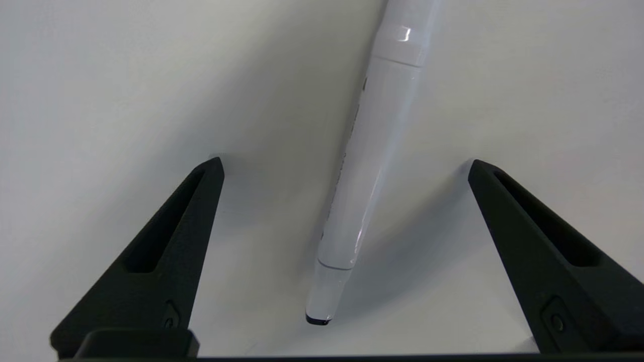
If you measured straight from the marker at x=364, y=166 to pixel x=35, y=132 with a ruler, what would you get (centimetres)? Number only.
12.4

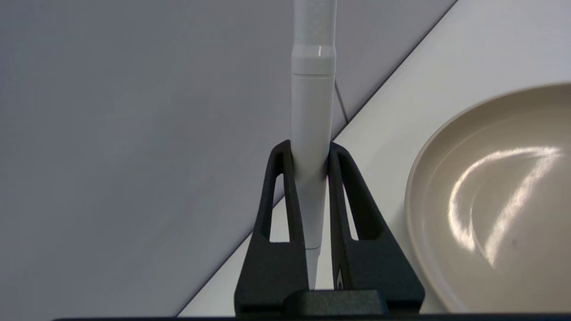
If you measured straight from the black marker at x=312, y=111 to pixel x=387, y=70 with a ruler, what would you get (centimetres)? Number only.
29.4

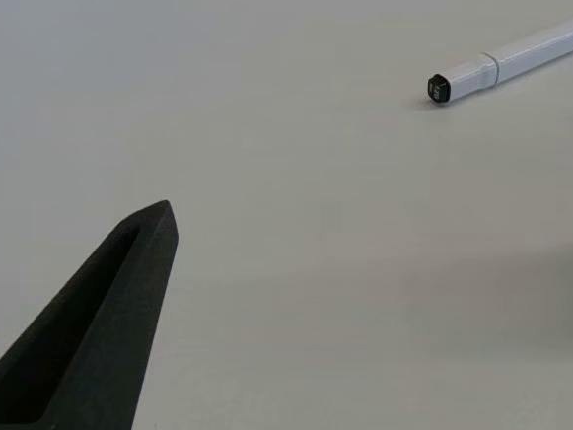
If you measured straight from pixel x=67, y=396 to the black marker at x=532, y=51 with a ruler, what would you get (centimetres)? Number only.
32.3

